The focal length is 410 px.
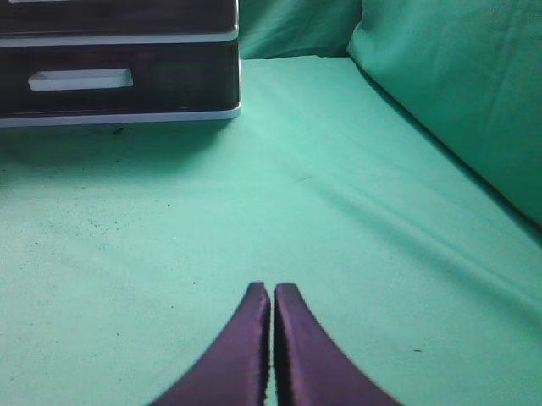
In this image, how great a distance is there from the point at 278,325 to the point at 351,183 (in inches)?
12.48

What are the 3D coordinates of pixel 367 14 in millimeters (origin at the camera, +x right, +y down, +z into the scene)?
(145, -265, 640)

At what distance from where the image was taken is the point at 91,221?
0.362 meters

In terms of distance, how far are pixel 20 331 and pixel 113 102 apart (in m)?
0.274

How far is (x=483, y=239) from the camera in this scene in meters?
0.339

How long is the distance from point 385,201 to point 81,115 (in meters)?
0.344

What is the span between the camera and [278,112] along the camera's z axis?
520mm

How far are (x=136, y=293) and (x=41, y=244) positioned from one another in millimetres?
103

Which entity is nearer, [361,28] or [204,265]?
[204,265]

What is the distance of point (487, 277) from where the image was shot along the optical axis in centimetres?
30.7

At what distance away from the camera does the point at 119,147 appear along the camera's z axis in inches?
17.96

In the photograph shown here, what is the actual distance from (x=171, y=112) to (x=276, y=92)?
0.515 feet

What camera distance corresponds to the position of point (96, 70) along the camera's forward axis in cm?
44.2

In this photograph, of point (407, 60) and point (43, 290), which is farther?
point (407, 60)

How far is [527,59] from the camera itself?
1.149 ft

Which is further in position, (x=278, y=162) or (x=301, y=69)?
(x=301, y=69)

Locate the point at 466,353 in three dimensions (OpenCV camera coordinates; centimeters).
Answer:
(11.9, 10.3, 25.9)

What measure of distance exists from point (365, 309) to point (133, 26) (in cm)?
34.0

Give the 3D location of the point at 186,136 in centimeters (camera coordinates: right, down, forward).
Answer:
(-9.8, -5.8, 47.5)

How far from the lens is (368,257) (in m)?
0.324

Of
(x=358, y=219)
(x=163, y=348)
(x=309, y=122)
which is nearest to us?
(x=163, y=348)

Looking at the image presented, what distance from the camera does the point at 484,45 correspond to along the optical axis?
15.67 inches

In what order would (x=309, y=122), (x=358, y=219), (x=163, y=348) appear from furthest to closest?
(x=309, y=122) → (x=358, y=219) → (x=163, y=348)
